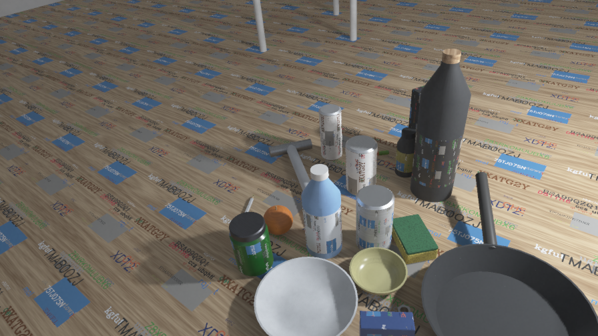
<question>checking depth order, the can @ (360, 163) or pixel (302, 21) nearer the camera?</question>
<answer>the can @ (360, 163)</answer>
<question>Check whether the distance from the camera to the bowl @ (306, 299) is below 40 in. (Y/N)</question>
<answer>Y.</answer>
<question>Pixel (465, 119) and pixel (502, 309): which of them is farther from the lens?</question>
<answer>That would be pixel (465, 119).</answer>
<question>For this image, determine the depth of the bottle @ (440, 130). I need it in inches.</question>
<answer>Estimated at 28.5 in.</answer>
